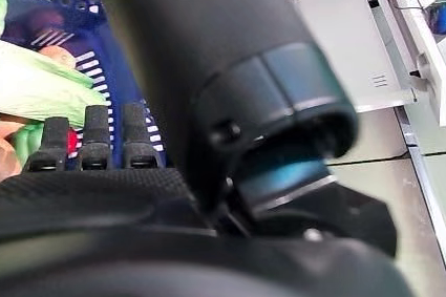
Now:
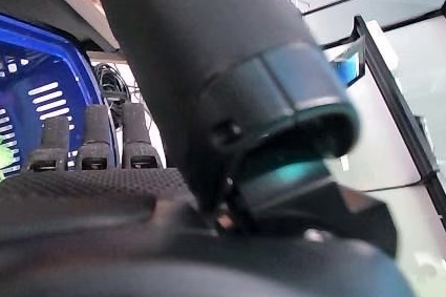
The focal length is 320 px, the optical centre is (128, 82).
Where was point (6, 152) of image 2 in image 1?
[98, 95]
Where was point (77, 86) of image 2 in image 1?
hidden
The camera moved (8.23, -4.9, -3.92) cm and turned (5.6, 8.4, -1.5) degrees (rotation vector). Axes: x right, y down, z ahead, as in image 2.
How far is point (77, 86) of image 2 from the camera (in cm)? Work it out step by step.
In image 1: hidden, so can't triangulate
Depth ≈ 48.4 cm
